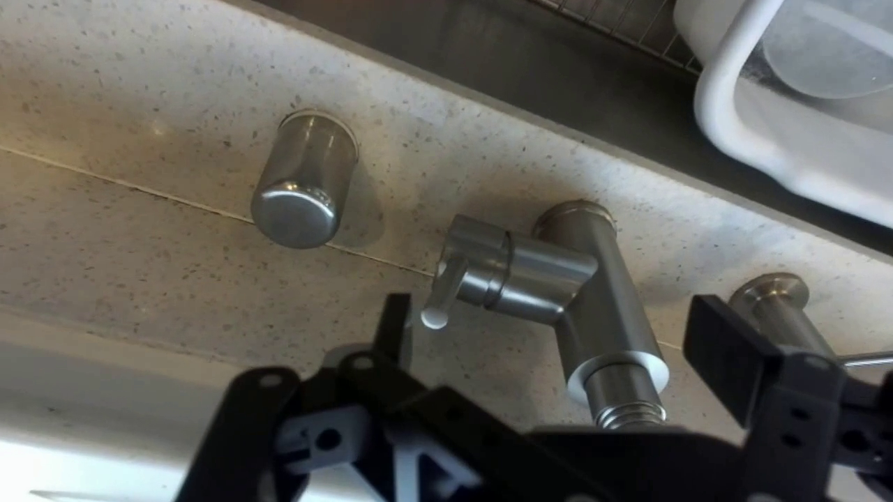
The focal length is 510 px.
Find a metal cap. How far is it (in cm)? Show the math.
Position in the image: (301, 185)
Opposite edges: (265, 165), (346, 195)
Span in the image = √((346 − 265)² + (195 − 165)²) = 86 px
Physical span ≈ 4.1 cm
Distance from the camera = focal length × physical span / span in the image = 510 × 4.1 / 86 = 24.3 cm
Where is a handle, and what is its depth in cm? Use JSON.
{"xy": [444, 293], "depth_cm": 22.0}
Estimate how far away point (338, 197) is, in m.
0.251
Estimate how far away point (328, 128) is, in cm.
27.2
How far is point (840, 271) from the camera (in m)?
0.356
